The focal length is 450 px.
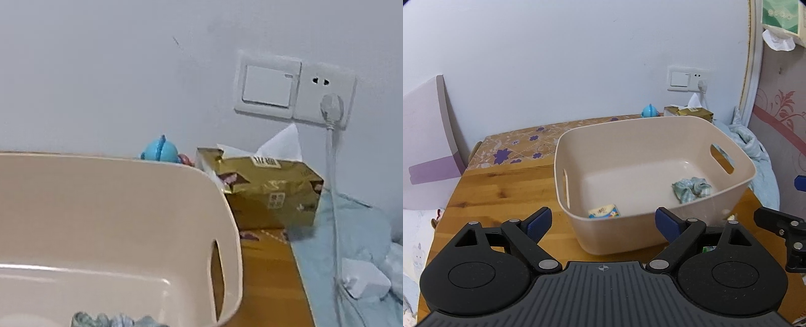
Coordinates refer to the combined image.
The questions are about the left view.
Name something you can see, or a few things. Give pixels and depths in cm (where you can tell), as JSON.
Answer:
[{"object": "gold tissue box", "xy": [271, 190], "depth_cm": 51.4}, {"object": "blue toy", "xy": [163, 150]}]

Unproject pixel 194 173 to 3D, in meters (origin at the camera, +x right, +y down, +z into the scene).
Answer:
(-0.006, 0.008, 0.377)

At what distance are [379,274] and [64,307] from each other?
39.1 cm

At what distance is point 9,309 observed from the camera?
355 mm

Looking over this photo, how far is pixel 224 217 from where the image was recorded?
32.6cm

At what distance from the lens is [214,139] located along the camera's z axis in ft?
2.218

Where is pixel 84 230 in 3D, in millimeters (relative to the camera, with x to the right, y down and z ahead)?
(-104, 59, 399)

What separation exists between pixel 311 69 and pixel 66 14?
345 mm

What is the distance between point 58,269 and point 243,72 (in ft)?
1.226

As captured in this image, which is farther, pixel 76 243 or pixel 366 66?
pixel 366 66

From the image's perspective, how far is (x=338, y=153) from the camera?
27.20 inches

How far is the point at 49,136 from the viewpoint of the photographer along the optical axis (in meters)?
0.661

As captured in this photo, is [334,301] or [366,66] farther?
[366,66]

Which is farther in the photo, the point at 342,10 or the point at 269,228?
the point at 342,10

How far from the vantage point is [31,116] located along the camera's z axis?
647 millimetres

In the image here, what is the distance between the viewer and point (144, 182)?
38.7cm

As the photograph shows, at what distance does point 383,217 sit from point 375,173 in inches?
2.89

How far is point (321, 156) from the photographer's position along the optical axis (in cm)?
69.0
